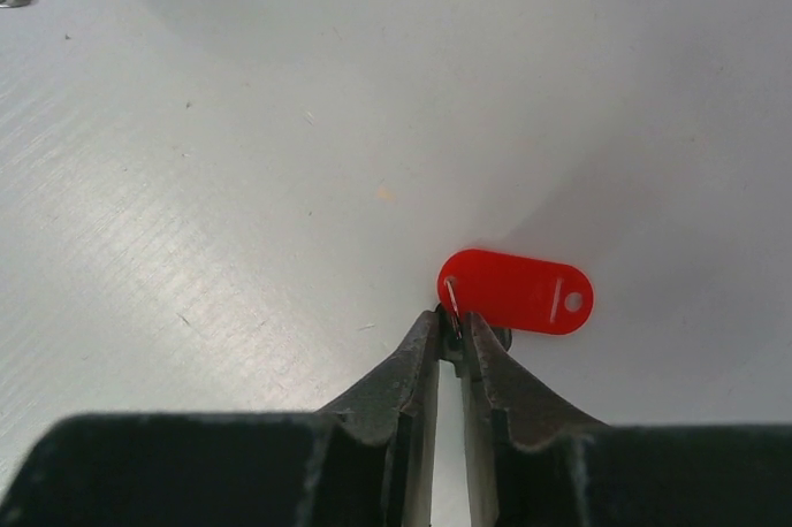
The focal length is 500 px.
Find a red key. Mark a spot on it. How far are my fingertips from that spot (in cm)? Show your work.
Where the fingertips would meet: pixel (449, 322), depth ~ 14.9 cm
Red key: pixel (531, 293), depth ~ 14.8 cm
Ahead = object depth - fingertip depth = 14.8 - 14.9 = -0.1 cm
Right of the fingertips ~ 2.4 cm
Down from the fingertips ~ -0.8 cm
Distance = sqrt(ahead**2 + right**2 + down**2) = sqrt((-0.1)**2 + 2.4**2 + (-0.8)**2) = 2.5 cm
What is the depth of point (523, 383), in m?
0.09
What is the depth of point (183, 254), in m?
0.15
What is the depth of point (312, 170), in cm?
14.6
